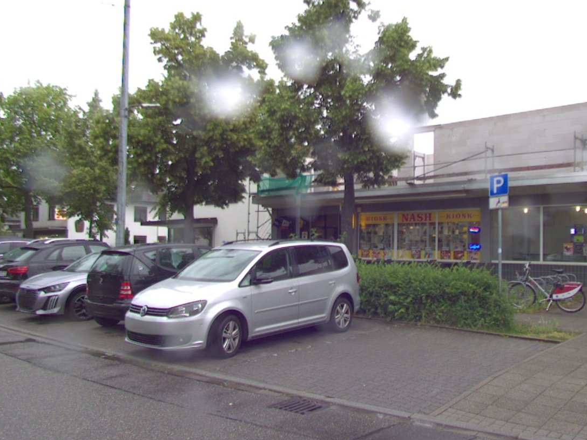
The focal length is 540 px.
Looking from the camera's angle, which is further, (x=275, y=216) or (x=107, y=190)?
(x=107, y=190)

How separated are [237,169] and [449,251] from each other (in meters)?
9.87

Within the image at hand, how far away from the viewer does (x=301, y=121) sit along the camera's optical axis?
52.3 feet

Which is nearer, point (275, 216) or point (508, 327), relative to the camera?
point (508, 327)

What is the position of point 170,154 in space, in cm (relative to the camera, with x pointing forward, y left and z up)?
(2104, 468, 245)

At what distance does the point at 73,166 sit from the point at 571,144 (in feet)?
93.0

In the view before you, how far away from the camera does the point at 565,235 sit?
62.0 ft

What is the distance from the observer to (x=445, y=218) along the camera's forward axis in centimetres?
2197

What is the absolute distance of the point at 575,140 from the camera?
1815 cm

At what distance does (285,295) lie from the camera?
8.43 m

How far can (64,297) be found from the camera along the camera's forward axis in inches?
437

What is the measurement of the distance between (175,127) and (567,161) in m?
15.8

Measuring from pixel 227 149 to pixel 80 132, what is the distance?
10680 mm

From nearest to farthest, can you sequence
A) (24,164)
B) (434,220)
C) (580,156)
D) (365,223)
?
(580,156) → (434,220) → (365,223) → (24,164)

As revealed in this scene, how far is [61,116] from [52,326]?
2836 centimetres

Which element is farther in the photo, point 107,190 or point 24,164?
point 24,164

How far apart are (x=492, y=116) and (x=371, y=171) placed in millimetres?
5424

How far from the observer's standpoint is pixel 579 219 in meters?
21.5

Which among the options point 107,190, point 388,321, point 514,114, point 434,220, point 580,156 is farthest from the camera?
point 107,190

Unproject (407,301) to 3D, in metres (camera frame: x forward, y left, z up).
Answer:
(10.38, -2.24, -1.55)

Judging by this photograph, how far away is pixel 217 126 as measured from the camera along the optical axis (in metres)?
21.1

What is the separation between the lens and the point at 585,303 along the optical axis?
44.3 ft

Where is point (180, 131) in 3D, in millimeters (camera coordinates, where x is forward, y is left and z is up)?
(24449, 5018, 3833)
